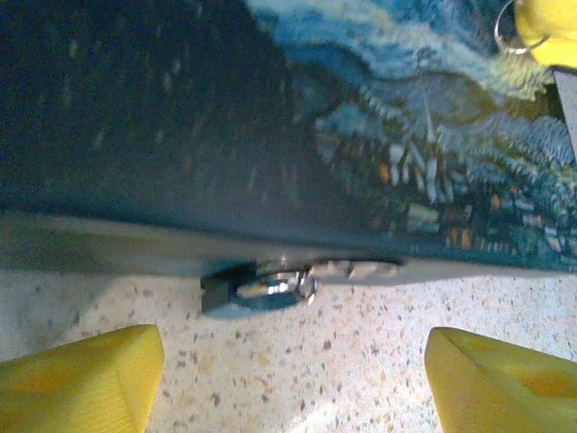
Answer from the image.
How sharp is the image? Somewhat blurry and grainy
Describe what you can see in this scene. A large dark object decorated with a swirling, painted village landscape fills the upper part of the view, with a small shiny metal piece at its lower edge. It is on a pale speckled surface, with two yellow gripper fingers at the lower corners. Part of another yellow item with a metal ring shows at the top right.
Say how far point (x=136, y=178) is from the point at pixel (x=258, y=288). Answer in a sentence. They're about 52 millimeters apart.
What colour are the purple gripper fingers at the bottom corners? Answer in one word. Yellow
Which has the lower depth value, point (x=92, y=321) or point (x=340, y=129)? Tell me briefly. Point (x=340, y=129).
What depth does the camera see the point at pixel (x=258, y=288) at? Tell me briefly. Maybe 87 millimeters.
